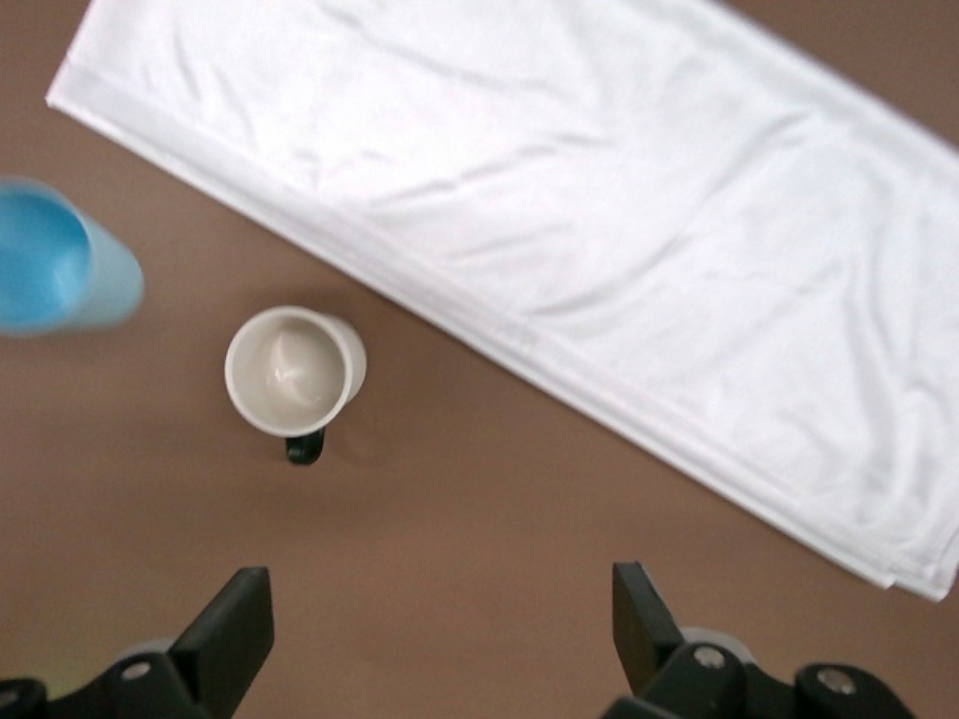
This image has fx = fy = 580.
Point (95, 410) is 0mm above the tabletop.
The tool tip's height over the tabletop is 348mm.
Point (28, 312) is 51mm above the tabletop.
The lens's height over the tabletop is 508mm.
